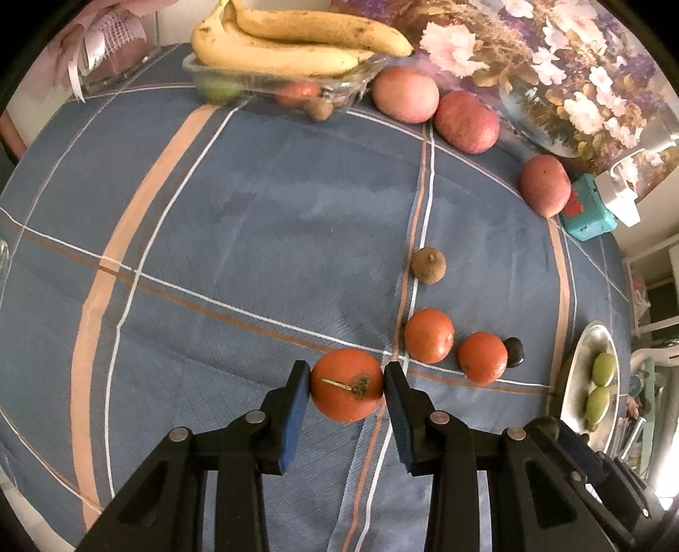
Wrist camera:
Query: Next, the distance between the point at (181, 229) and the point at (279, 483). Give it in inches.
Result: 7.4 inches
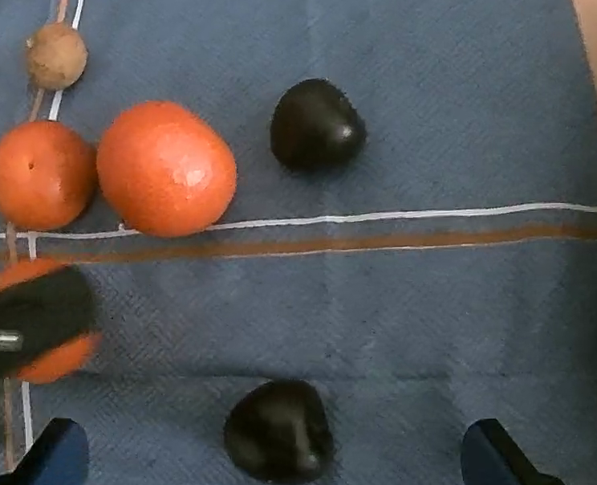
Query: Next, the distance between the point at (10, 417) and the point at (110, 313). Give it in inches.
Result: 2.2 inches
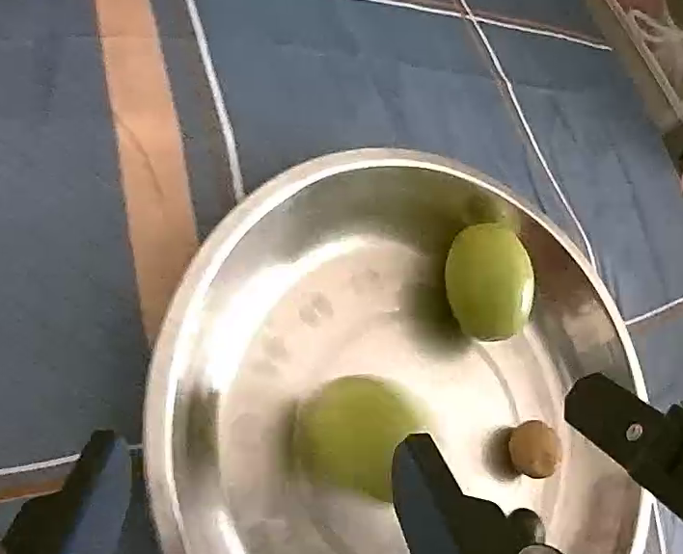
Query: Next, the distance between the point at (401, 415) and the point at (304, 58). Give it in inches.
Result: 7.0 inches
